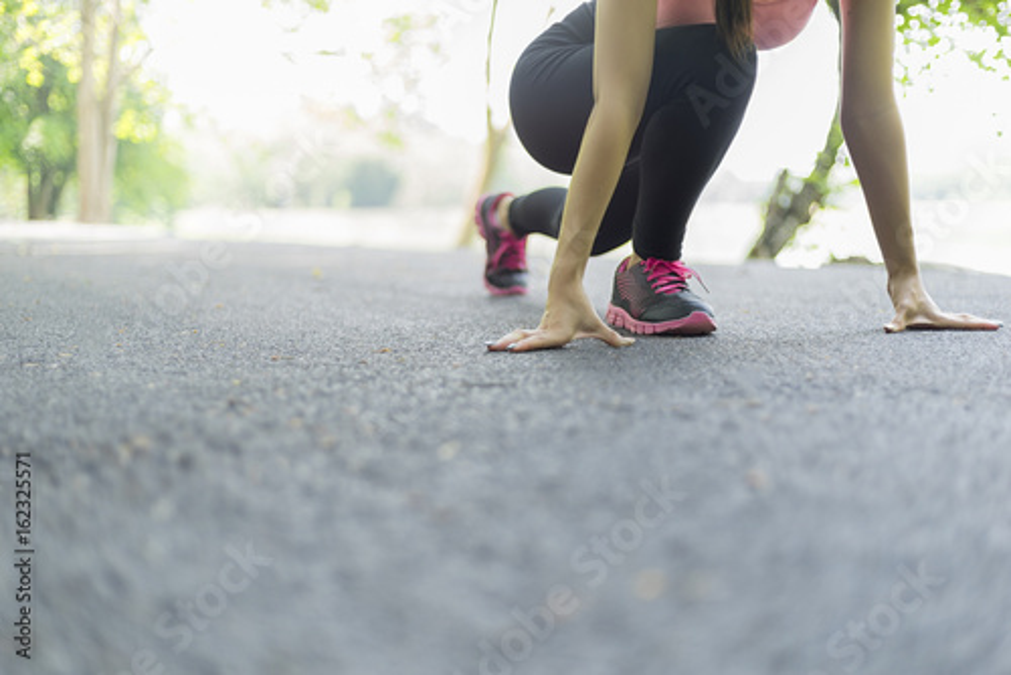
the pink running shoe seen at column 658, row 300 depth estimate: 4.9ft
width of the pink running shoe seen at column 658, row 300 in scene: 0.3ft
